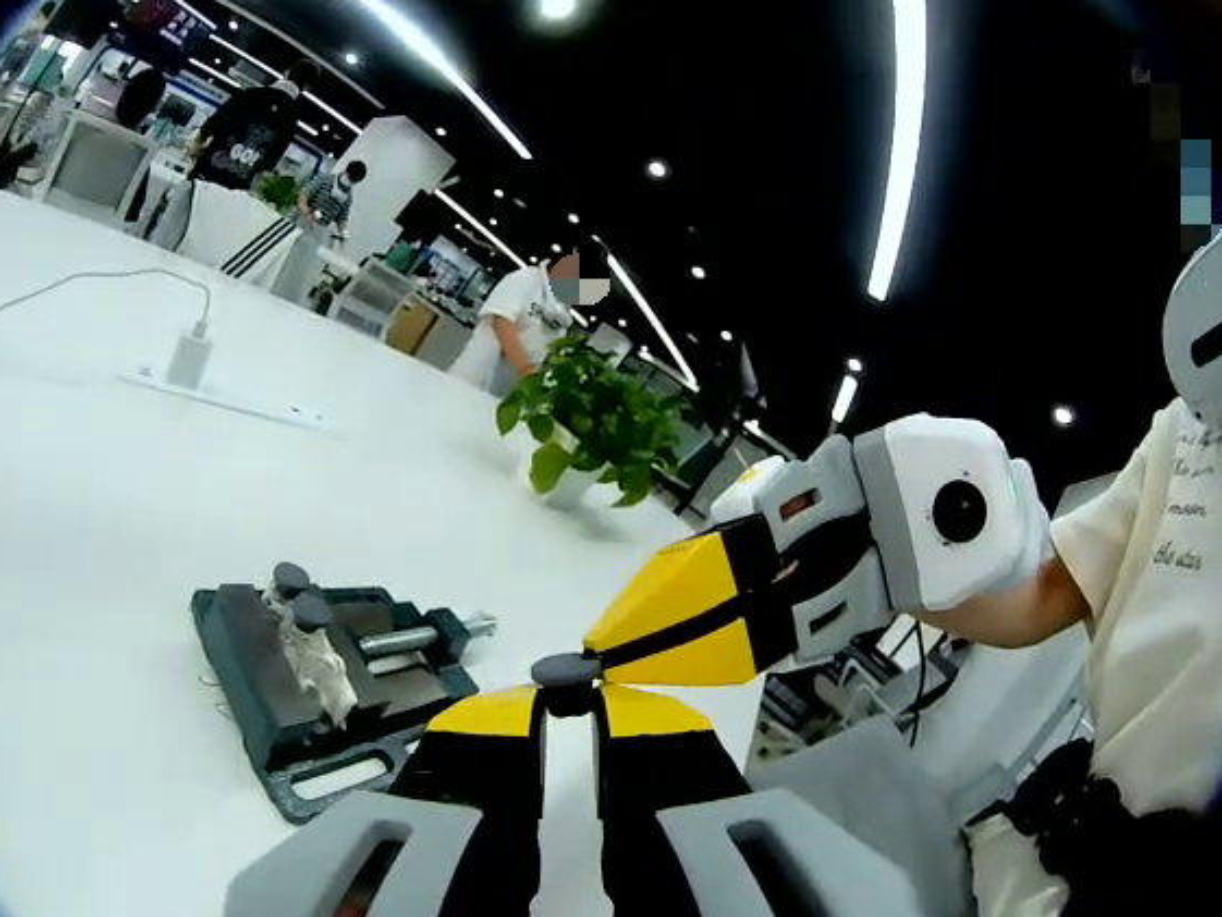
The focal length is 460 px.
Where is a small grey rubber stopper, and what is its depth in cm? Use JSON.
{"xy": [560, 669], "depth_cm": 11.6}
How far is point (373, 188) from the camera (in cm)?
395.5
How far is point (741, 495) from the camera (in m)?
0.146
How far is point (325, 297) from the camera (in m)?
2.967
